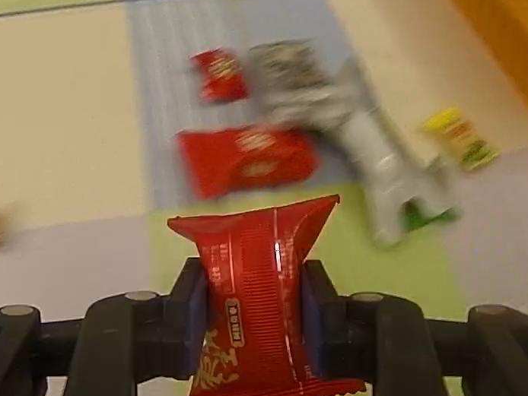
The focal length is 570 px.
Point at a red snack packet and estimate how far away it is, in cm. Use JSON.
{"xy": [252, 364], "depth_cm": 14.0}
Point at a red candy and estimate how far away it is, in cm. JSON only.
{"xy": [222, 69], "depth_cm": 33.9}
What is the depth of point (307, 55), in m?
0.340
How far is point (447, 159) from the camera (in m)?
0.332
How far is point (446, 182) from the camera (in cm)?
32.1
